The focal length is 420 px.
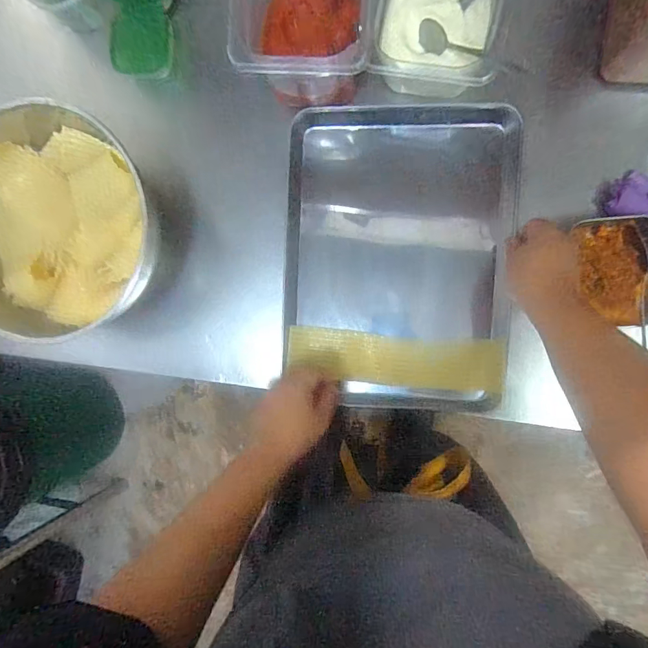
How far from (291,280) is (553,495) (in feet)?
3.587

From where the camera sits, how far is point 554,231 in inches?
18.93

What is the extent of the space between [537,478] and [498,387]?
0.872m

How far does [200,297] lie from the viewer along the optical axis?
0.649 m

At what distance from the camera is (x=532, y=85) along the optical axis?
63.7cm

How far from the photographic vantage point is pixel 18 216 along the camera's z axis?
614mm

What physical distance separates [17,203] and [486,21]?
2.192 ft

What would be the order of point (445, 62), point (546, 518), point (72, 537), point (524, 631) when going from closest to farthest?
point (524, 631), point (445, 62), point (546, 518), point (72, 537)

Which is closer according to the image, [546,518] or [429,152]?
[429,152]

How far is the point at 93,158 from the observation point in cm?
59.8

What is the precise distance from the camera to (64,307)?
1.983 ft

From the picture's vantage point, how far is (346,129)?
0.601m

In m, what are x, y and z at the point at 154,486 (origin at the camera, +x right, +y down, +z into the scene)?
(-0.585, 0.566, 1.413)

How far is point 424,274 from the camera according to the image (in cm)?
60.0

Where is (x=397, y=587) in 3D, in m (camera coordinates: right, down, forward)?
(0.048, 0.173, 0.262)

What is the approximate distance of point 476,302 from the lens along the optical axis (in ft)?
1.901

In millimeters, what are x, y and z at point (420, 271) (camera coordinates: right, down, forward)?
(138, -73, 601)

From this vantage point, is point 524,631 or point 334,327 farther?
point 334,327

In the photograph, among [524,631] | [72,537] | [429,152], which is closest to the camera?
[524,631]

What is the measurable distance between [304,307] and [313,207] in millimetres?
140

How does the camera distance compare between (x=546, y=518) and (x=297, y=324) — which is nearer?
(x=297, y=324)

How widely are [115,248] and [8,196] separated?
6.79 inches

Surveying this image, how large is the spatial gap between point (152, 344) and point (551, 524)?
1.229 metres
